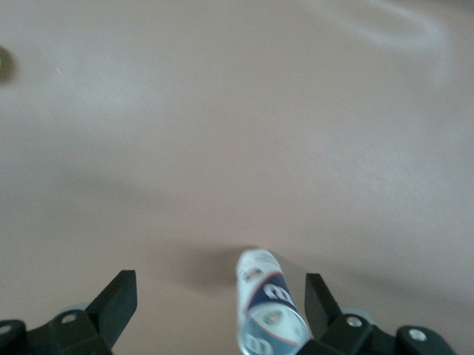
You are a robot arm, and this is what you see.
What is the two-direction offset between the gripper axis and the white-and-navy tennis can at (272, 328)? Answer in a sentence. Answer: The end effector points straight at the white-and-navy tennis can at (272, 328) after shifting 4.6cm right and 11.0cm down.
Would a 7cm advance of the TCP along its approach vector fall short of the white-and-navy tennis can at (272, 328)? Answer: Yes
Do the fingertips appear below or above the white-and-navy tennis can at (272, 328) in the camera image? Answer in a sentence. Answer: In the camera image, the fingertips are above the white-and-navy tennis can at (272, 328).
